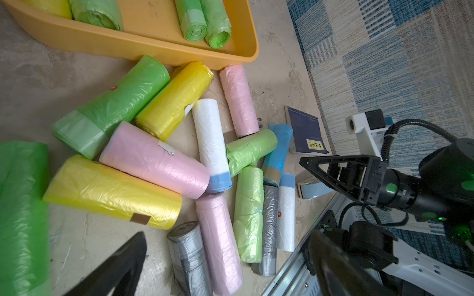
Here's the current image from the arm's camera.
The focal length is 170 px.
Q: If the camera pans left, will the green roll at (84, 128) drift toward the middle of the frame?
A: Yes.
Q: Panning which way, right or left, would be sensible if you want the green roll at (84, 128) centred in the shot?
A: Left.
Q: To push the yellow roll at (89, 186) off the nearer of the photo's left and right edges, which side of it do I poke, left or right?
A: Right.
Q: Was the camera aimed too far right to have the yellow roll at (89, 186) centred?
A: Yes.
